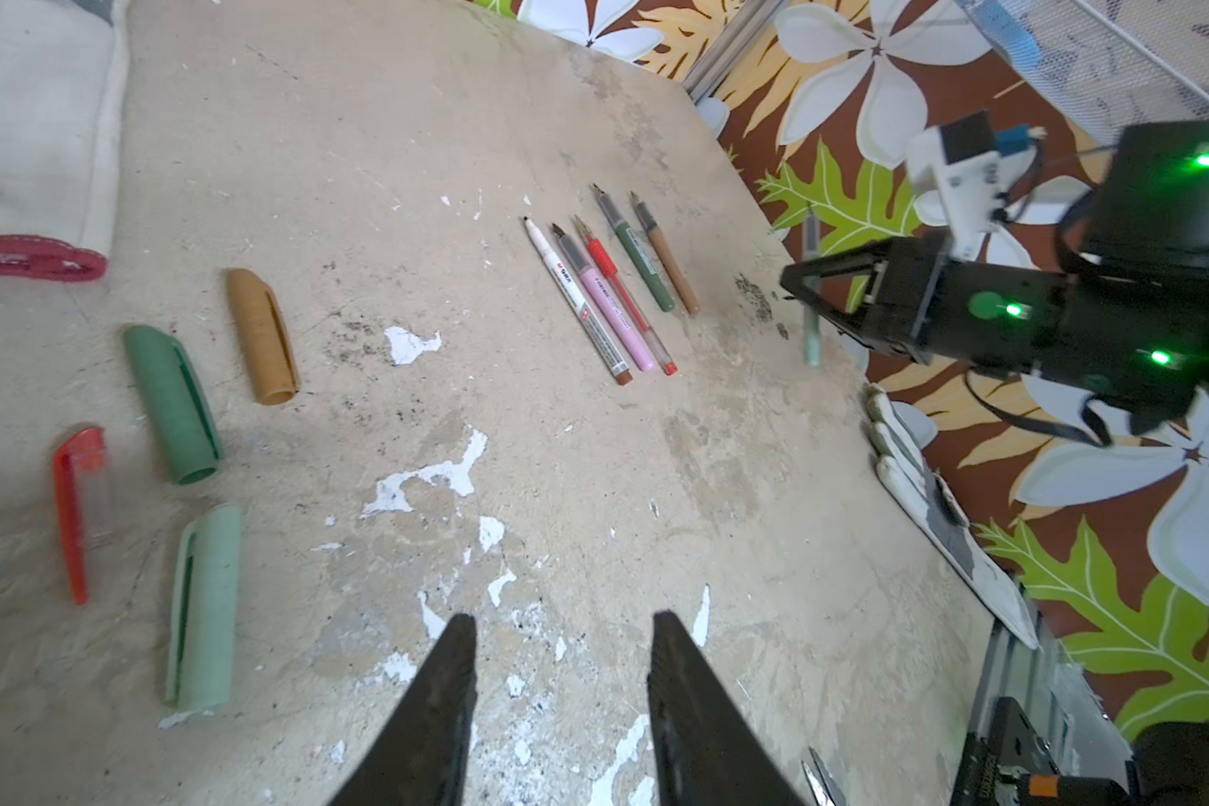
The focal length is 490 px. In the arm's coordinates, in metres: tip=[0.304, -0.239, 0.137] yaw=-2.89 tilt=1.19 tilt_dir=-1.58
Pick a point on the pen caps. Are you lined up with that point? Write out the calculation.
Pen caps: at (172, 402)
Where the gripper would land if it went straight down: (381, 697)
Offset right in the image ≈ -0.096 m
Offset up in the image ≈ 0.077 m
Image right, in the arm's axes = (cos(yaw), sin(yaw)) = (cos(-2.89), sin(-2.89)) = (-0.969, -0.249)
Image up, in the arm's axes = (-sin(yaw), cos(yaw)) = (0.249, -0.969)
Move = offset right * image right + offset up * image up = -0.096 * (-0.969, -0.249) + 0.077 * (0.249, -0.969) = (0.112, -0.051) m
Target = tip + move = (0.304, -0.239) + (0.112, -0.051) = (0.416, -0.290) m
Length of the move = sqrt(0.112^2 + (-0.051)^2) = 0.123 m
Lined up (within 0.02 m)? 0.123 >= 0.02, so no
